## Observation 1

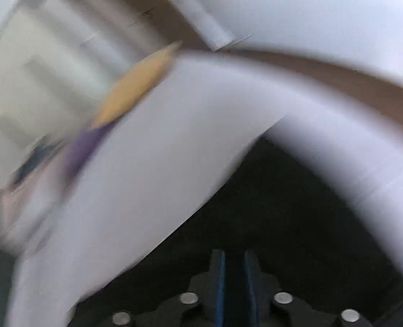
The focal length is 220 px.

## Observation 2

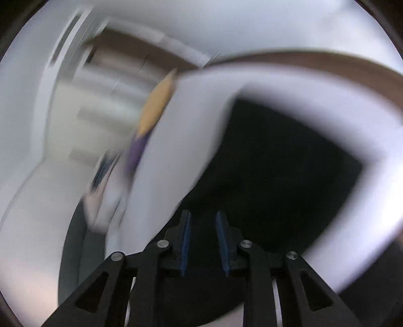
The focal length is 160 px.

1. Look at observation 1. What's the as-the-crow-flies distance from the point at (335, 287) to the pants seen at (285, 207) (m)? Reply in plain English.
Just about 0.08 meters.
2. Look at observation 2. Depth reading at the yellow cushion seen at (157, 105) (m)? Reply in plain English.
It's roughly 1.00 meters from the lens.
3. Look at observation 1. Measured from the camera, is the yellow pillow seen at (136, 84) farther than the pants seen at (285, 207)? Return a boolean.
true
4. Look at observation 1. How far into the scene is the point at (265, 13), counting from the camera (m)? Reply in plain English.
It's 1.50 meters away.
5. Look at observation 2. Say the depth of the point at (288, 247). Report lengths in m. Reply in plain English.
Close to 0.13 meters.
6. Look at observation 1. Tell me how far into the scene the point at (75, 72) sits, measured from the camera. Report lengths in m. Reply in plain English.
Depth: 2.30 meters.
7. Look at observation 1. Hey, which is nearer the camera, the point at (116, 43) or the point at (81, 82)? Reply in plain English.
Pretty sure it's the point at (81, 82).
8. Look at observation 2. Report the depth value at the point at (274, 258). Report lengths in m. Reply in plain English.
Close to 0.07 meters.
